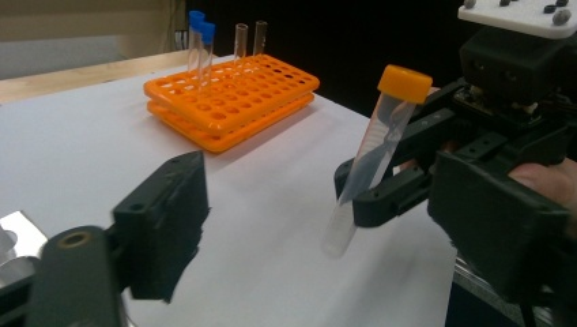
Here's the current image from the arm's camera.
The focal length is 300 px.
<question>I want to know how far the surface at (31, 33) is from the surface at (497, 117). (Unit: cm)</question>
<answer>Around 169.8 cm.</answer>
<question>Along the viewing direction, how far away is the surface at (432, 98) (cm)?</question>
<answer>The depth is 19.7 cm.</answer>
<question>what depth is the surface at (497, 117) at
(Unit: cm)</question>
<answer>Close to 16.6 cm.</answer>
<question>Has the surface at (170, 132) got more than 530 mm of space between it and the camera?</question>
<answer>No</answer>
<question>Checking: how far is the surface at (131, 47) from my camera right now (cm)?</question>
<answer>That's 187.7 cm.</answer>
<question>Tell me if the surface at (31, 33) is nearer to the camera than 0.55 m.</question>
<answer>No</answer>
